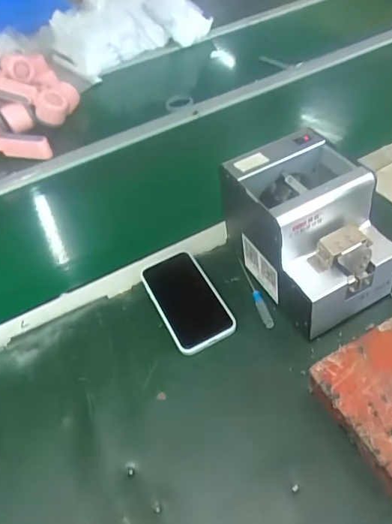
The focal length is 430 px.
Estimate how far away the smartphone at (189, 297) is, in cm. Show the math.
Opposite edges: (165, 258), (212, 345)
True size parallel to the image plane: about 12.2 cm
Apparent size = sqrt((212 - 165)^2 + (345 - 258)^2) = 99 px
Depth = focal length * true size / apparent size = 430 * 12.2 / 99 = 53.0 cm
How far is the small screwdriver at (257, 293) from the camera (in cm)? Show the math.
Opposite edges: (239, 258), (271, 329)
True size parallel to the image plane: about 9.8 cm
Apparent size = sqrt((271 - 239)^2 + (329 - 258)^2) = 78 px
Depth = focal length * true size / apparent size = 430 * 9.8 / 78 = 54.0 cm
